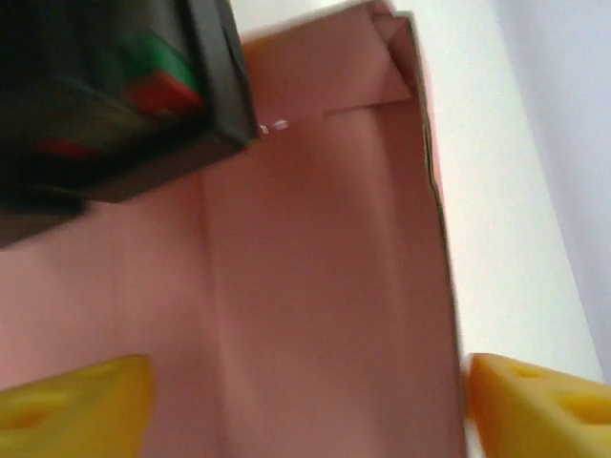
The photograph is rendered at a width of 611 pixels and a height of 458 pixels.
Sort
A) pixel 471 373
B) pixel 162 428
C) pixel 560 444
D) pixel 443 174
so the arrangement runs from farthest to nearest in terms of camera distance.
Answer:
pixel 443 174, pixel 162 428, pixel 471 373, pixel 560 444

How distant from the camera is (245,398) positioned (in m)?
0.156

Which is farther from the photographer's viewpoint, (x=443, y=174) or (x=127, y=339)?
(x=443, y=174)

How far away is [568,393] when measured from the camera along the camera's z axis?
7.1cm

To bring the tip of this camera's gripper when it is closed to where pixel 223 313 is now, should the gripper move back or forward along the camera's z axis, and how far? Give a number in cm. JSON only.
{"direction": "forward", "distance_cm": 6.9}

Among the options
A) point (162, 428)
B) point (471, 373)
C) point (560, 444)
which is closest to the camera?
point (560, 444)

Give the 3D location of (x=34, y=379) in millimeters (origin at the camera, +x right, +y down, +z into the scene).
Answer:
(-99, 55, 133)

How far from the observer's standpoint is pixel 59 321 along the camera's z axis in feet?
0.457

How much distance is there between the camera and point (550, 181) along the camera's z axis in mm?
486

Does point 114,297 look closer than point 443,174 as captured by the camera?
Yes

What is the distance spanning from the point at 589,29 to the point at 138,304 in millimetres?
526

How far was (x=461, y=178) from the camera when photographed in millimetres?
345

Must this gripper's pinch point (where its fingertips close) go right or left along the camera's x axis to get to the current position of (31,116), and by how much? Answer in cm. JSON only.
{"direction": "left", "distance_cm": 3.6}

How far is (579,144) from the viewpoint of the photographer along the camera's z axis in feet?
1.514

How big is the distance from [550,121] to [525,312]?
252 mm

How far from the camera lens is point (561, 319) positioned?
45.8 cm

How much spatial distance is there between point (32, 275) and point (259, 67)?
0.366ft

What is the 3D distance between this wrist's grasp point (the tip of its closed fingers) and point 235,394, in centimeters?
7.9

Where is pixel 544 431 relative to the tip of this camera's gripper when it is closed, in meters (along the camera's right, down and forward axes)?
(0.040, 0.000, -0.030)

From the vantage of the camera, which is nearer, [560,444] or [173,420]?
[560,444]

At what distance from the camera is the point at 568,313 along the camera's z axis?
477mm

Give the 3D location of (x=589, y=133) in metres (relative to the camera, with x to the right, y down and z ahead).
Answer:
(0.344, -0.116, 0.450)

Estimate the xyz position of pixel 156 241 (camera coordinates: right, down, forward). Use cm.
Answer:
(-6.3, 0.6, 15.6)

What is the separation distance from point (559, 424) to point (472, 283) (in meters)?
0.296

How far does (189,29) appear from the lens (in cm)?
5.3
